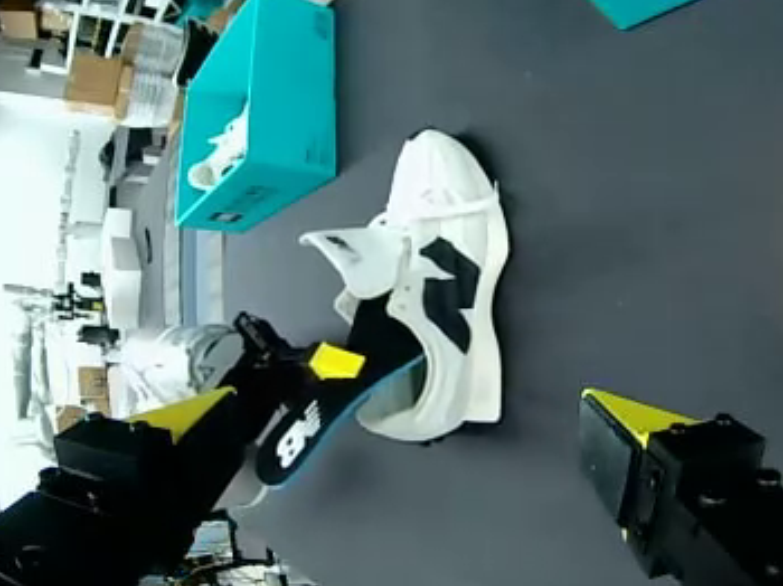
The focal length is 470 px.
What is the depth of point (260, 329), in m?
0.399
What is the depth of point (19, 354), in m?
1.196
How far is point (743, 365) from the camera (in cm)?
25.4
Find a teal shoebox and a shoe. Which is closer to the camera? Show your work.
Teal shoebox: at (269, 68), depth: about 60.3 cm
Shoe: at (432, 251), depth: about 39.9 cm
Comparison: 39.9 < 60.3
Closer: shoe
